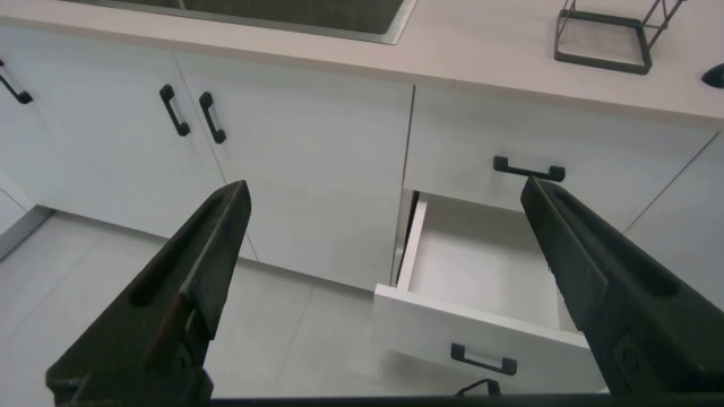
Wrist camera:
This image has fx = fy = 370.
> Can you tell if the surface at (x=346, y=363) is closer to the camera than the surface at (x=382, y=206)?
no
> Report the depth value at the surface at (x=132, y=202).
100.9 centimetres
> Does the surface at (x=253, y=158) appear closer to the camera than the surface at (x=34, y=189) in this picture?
yes
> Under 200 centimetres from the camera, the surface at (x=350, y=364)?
yes
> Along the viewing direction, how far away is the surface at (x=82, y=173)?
96.3 centimetres
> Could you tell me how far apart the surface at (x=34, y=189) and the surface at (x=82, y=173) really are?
29.8 centimetres
